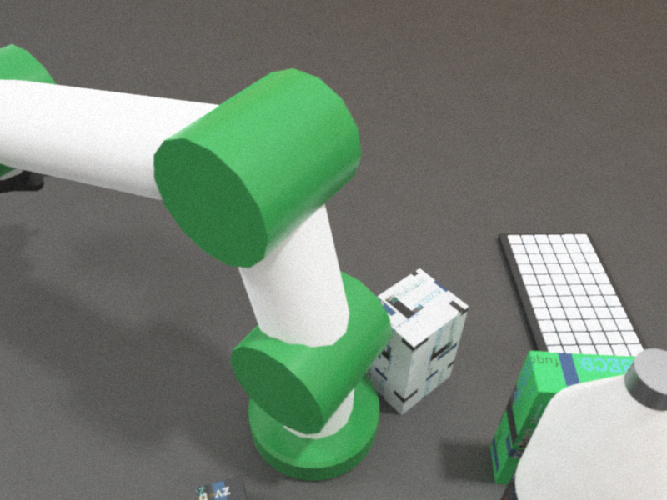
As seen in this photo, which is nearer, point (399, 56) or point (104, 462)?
point (104, 462)

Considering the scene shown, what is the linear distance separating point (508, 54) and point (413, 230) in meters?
0.612

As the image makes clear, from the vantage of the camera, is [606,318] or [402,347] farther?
[606,318]

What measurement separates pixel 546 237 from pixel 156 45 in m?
0.908

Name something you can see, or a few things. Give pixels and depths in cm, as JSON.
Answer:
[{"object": "box", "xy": [417, 340], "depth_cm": 56.6}]

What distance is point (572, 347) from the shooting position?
696mm

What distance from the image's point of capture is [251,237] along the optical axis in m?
0.396

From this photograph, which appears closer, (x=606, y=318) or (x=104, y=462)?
(x=104, y=462)

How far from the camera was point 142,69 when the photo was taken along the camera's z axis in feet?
3.913

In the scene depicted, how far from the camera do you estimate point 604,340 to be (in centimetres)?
70.4

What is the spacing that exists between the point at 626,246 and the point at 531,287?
18.9 cm

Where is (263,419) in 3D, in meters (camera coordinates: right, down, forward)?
(-0.071, 0.172, 0.604)

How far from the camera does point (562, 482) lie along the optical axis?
1.200ft

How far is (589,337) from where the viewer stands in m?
0.707

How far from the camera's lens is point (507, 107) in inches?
43.63

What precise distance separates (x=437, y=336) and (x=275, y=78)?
0.977 ft

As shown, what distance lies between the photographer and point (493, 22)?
1.378 m

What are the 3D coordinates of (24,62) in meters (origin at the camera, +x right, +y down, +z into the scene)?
(-0.290, -0.177, 0.559)
